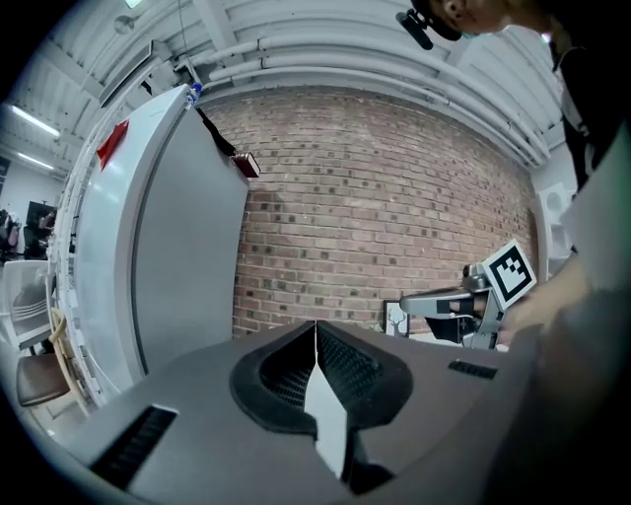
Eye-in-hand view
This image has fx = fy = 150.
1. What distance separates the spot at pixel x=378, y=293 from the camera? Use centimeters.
72.5 cm
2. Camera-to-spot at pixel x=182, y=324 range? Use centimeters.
33.7 cm
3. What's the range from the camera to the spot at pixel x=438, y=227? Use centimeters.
74.1 cm
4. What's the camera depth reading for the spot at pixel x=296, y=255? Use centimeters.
75.0 cm
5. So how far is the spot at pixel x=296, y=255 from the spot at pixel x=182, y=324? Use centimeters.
55.0 cm
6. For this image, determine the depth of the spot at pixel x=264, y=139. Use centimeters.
81.2 cm
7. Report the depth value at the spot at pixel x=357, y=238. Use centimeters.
74.9 cm
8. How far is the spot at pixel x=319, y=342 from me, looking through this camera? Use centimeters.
9.9 cm
